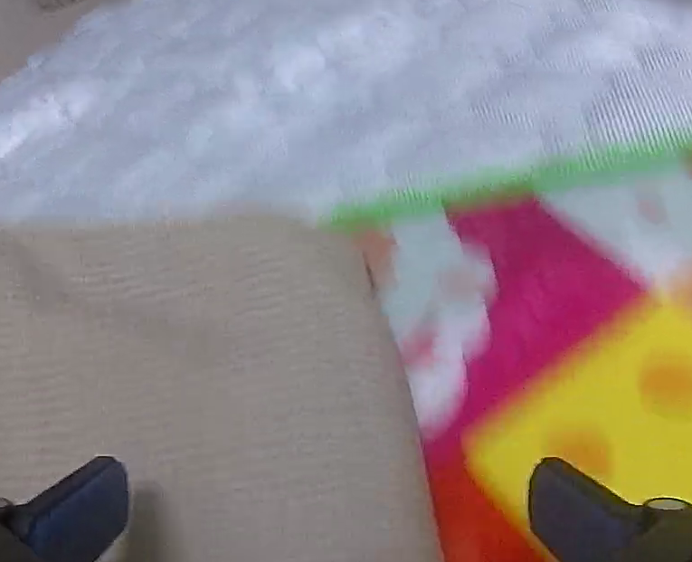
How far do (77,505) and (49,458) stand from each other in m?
0.06

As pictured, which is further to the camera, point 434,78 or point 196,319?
point 434,78

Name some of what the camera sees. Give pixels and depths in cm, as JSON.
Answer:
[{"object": "beige garment", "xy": [171, 398], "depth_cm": 16.2}]

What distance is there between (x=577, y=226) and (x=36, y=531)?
229mm

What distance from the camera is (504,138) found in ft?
1.07

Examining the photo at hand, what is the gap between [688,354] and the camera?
0.677ft

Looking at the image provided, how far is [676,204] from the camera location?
252 millimetres

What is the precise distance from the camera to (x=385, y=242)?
287 millimetres

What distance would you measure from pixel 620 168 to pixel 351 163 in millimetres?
137

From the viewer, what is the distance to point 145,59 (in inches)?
21.43

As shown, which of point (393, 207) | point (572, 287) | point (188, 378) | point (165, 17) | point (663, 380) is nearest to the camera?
point (188, 378)

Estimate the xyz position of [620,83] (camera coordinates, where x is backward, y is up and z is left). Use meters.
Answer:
(-0.335, 0.107, -0.149)

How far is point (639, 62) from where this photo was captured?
1.129 ft

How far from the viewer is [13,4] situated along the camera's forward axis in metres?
1.35

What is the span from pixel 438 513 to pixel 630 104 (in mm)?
234

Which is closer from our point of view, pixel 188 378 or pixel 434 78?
pixel 188 378

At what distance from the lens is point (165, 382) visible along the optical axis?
0.17m

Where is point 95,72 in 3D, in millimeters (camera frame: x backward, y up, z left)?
(-562, 190, 224)
